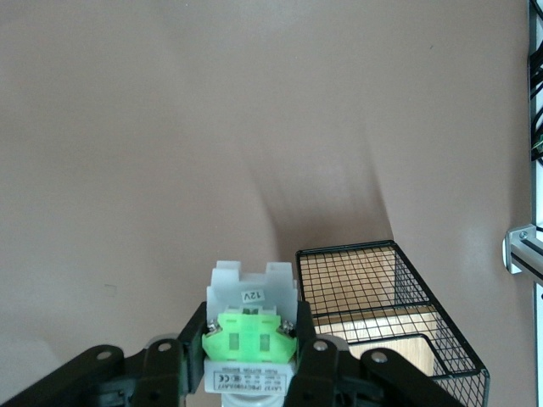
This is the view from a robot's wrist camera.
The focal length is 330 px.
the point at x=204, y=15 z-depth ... 40.7 centimetres
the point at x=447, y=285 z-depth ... 55.6 centimetres
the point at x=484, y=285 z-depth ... 55.5 centimetres
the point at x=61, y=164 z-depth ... 47.7 centimetres
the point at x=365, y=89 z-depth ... 44.1 centimetres
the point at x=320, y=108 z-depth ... 45.0 centimetres
